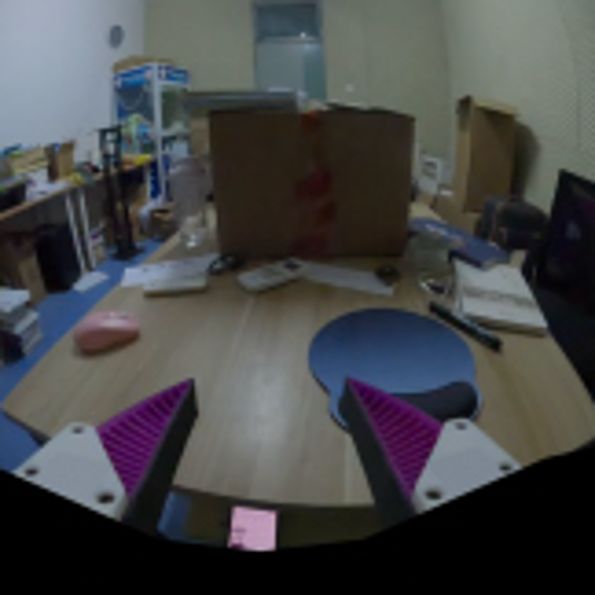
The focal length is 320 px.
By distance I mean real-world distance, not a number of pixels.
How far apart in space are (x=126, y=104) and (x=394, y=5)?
3572mm

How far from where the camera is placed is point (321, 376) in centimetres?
37.4

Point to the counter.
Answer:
(255, 365)

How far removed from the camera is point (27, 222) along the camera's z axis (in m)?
1.83

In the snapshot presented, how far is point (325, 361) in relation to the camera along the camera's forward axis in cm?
39.9

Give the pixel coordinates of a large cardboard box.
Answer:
(310,181)

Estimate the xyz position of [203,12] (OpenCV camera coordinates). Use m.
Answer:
(-1.113, -3.673, 2.790)

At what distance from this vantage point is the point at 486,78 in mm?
2026

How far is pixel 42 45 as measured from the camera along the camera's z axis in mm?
1406

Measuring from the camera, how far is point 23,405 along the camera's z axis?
27.6 centimetres

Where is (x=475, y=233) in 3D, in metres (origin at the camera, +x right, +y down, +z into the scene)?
(1.217, -0.392, 1.900)

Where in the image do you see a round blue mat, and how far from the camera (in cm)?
[394, 347], 42.0 cm

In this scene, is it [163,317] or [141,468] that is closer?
[141,468]

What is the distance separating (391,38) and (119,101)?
3.40 metres

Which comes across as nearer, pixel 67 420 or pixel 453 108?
pixel 67 420

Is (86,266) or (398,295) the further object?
(86,266)

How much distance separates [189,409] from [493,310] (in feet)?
1.66

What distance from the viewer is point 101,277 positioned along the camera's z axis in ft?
7.14

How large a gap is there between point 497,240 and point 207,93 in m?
1.78

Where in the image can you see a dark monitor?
[589,240]

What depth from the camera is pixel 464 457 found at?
8.1 centimetres
